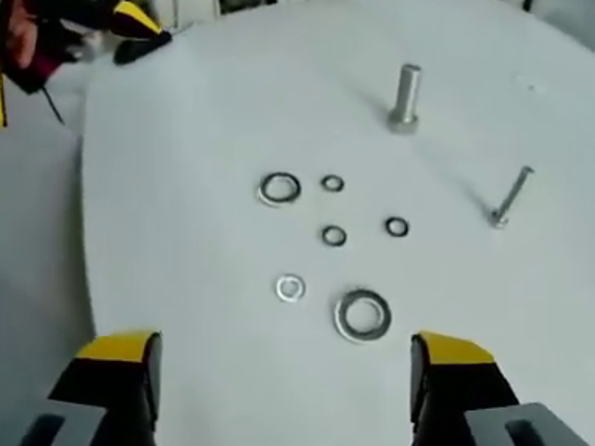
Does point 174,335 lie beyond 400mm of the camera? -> no
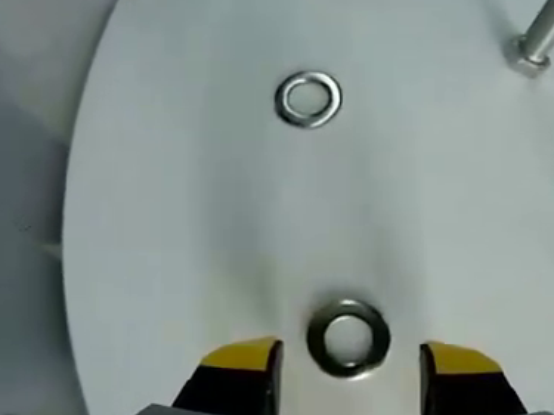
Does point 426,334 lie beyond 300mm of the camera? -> no
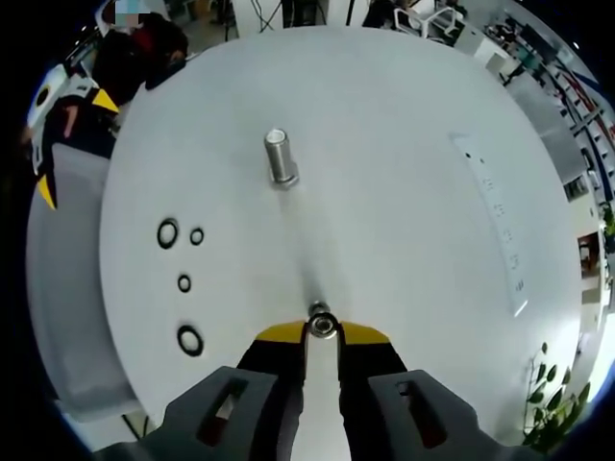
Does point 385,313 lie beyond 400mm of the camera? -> no
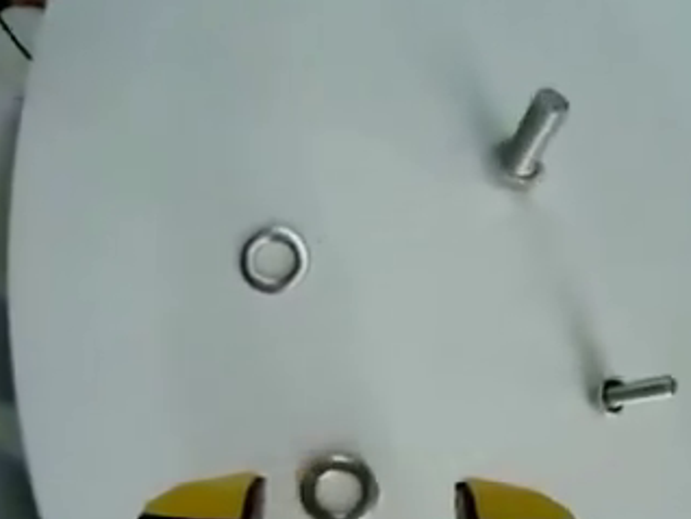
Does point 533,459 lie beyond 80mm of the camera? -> yes
